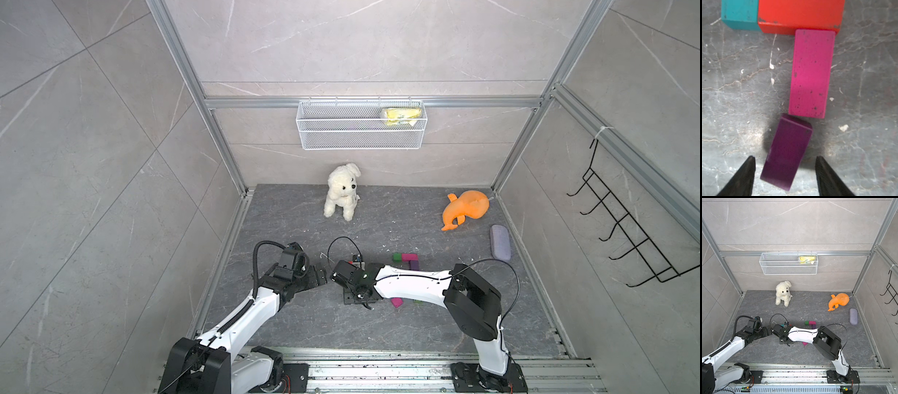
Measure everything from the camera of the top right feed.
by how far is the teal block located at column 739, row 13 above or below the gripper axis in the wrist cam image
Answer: Up: 10.4 cm.
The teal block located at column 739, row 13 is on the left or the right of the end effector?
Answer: Left.
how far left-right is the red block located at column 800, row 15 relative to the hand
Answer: Right: 0.9 cm.
